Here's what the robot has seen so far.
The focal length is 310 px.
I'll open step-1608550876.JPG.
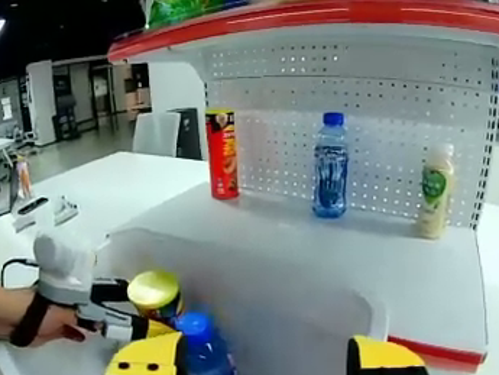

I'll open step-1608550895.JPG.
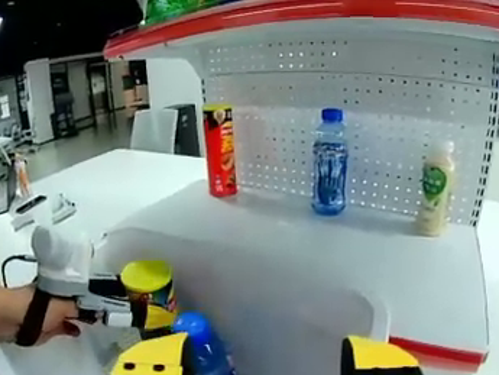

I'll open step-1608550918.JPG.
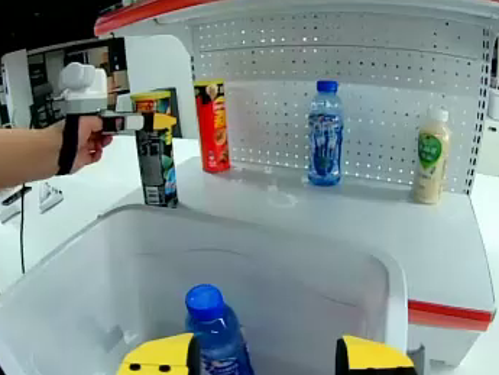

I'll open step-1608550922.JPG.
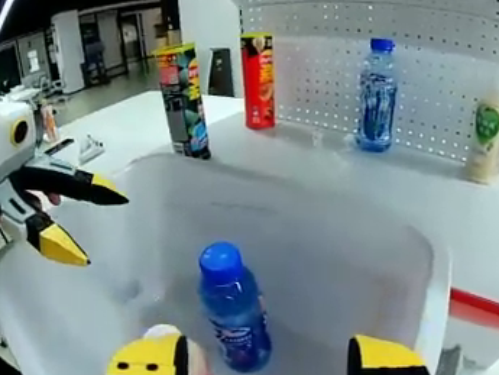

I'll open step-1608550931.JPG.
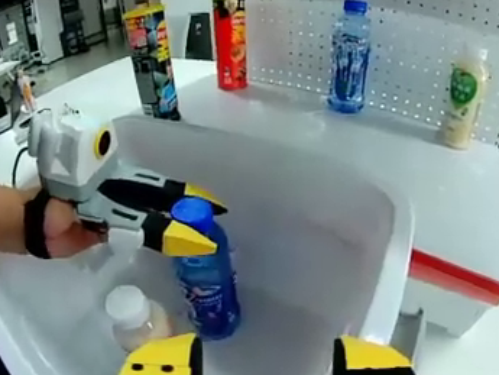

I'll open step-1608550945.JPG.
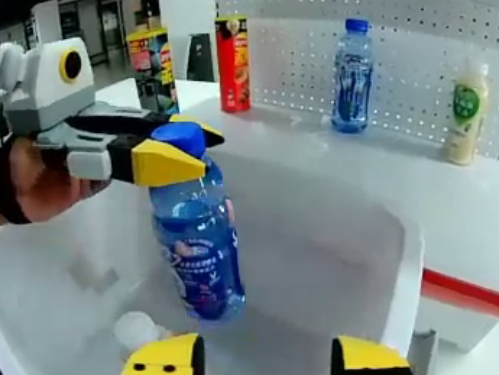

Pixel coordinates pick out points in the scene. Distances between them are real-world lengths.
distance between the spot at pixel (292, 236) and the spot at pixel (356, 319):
0.120 metres.
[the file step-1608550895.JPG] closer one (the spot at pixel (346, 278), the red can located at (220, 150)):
The spot at pixel (346, 278).
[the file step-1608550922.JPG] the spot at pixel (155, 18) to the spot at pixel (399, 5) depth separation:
5.695 metres.
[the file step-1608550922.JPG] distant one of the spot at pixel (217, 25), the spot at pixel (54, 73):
The spot at pixel (54, 73).
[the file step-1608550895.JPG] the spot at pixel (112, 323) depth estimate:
0.300 metres.
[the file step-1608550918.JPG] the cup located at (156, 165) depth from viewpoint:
0.510 metres.
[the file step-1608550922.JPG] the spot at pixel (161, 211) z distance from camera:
0.449 metres.
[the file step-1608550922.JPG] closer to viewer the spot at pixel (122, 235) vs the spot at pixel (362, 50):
The spot at pixel (122, 235).
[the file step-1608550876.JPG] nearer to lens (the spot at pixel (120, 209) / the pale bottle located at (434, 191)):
The pale bottle located at (434, 191).
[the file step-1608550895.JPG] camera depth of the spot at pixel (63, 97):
5.964 metres.
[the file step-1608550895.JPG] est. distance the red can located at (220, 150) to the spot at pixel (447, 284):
0.525 metres.
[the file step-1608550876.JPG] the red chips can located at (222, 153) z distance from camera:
0.686 metres.
